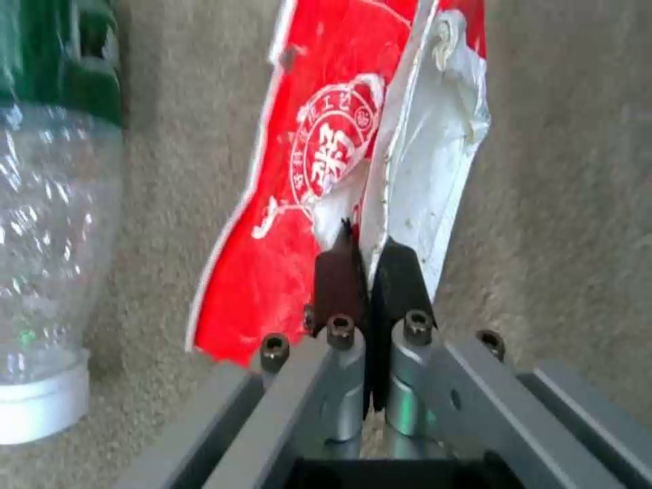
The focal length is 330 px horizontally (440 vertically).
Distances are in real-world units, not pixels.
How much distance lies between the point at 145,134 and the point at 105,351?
8.5cm

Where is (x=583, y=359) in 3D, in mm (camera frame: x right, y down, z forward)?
(138, 46, 177)

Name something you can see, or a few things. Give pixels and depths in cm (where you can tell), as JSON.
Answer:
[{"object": "red-and-white packet", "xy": [306, 169]}, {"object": "green label", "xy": [47, 75], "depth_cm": 12.4}]

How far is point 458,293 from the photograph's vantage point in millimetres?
175

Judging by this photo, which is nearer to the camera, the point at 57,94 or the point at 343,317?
the point at 343,317

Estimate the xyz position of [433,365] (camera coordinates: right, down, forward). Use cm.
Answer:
(2.7, 2.3, 8.4)

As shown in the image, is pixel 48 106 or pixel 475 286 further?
pixel 475 286

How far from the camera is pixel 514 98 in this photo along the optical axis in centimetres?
17.8

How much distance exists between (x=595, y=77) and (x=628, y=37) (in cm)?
2.4

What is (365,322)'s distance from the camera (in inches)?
3.93

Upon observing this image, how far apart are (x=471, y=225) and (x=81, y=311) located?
19.5cm

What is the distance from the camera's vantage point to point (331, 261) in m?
0.121

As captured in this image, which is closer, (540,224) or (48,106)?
(48,106)

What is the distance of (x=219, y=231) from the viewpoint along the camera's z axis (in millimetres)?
171

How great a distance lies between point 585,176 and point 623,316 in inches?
2.38

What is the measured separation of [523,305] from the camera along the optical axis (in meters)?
0.176

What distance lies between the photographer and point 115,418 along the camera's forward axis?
6.54 inches

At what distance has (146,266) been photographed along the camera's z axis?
16.8 cm
